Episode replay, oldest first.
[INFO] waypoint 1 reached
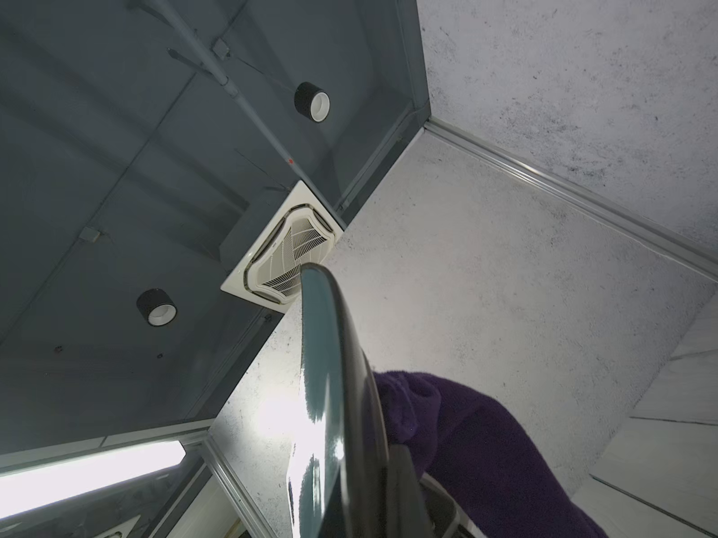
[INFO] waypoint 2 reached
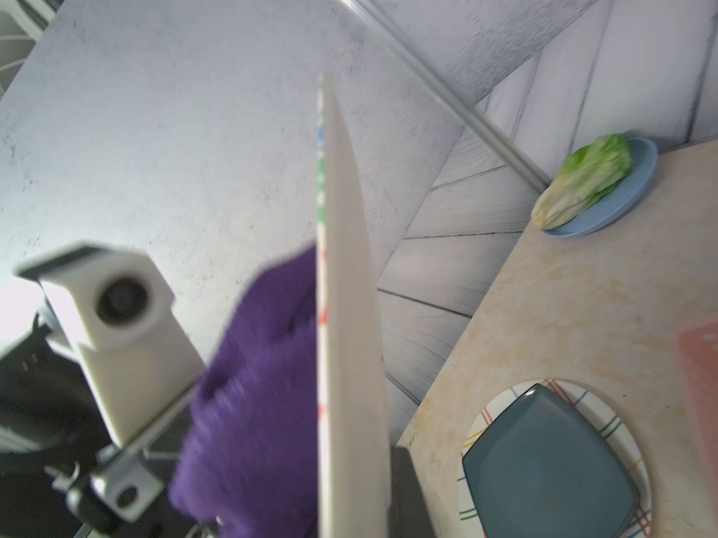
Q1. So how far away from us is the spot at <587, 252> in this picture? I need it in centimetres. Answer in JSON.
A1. {"value_cm": 49.8}

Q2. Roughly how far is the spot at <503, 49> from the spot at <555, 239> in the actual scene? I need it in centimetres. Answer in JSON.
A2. {"value_cm": 33.1}

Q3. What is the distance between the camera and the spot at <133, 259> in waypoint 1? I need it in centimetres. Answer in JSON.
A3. {"value_cm": 175.9}

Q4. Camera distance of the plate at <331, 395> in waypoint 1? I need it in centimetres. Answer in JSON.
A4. {"value_cm": 8.6}

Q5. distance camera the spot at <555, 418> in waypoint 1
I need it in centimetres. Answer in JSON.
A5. {"value_cm": 54.0}

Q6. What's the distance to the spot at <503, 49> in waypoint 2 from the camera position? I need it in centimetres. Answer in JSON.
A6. {"value_cm": 54.2}

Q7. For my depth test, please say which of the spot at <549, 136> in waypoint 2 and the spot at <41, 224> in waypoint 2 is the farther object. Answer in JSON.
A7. {"value": "spot at <549, 136> in waypoint 2"}

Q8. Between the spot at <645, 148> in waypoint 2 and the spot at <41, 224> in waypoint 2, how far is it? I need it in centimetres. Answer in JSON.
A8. {"value_cm": 96.8}

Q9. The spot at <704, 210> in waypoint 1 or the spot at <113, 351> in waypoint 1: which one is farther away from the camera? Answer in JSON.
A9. {"value": "spot at <113, 351> in waypoint 1"}

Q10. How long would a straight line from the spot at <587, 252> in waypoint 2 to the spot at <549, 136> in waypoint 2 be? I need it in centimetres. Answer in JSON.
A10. {"value_cm": 24.8}

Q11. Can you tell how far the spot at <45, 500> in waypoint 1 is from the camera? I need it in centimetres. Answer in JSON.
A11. {"value_cm": 43.6}

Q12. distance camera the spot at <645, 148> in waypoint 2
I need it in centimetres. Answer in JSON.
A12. {"value_cm": 48.3}

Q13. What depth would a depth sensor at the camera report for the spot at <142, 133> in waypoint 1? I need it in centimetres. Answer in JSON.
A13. {"value_cm": 153.1}

